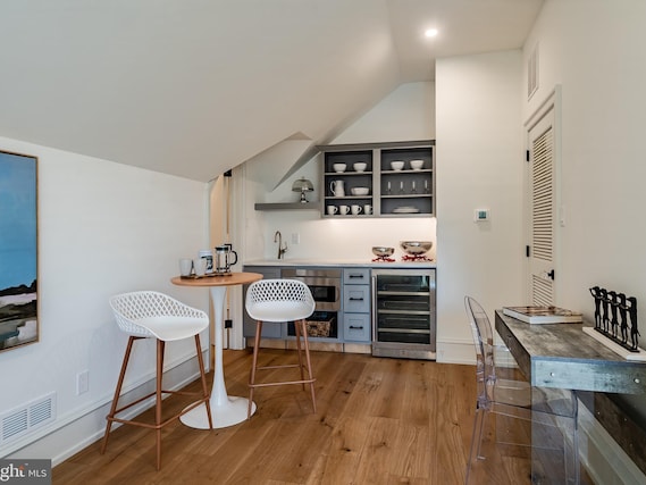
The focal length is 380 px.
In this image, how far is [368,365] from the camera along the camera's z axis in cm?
361

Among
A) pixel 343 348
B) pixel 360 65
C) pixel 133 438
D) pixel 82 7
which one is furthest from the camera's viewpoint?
pixel 343 348

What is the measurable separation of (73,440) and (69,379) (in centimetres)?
34

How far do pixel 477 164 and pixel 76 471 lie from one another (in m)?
3.67

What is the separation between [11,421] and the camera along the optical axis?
1841mm

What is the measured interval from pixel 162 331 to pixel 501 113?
11.0ft

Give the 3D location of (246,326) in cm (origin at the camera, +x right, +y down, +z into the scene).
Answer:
(-81, 90, 412)

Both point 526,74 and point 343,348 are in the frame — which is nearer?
point 526,74

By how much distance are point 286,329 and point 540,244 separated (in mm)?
2528

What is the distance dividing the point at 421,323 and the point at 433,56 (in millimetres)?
2591

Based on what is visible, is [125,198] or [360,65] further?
[360,65]

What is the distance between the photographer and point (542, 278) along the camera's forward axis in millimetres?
2800

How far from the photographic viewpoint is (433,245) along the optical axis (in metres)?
4.18

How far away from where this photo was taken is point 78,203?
2186 millimetres

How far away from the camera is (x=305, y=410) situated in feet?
8.78

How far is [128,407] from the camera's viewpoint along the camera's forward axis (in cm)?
229

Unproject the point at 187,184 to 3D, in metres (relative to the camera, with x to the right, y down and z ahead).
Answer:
(-1.09, -0.47, 3.14)

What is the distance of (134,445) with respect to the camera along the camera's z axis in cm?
226

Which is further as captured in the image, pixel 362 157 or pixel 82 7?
pixel 362 157

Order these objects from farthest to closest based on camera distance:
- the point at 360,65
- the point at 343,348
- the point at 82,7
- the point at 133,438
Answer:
the point at 343,348 → the point at 360,65 → the point at 133,438 → the point at 82,7

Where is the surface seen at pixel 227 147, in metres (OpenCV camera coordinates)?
(-0.74, -0.74, 3.01)

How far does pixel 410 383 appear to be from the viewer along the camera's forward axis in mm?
3143

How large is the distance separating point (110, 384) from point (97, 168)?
1.31 meters
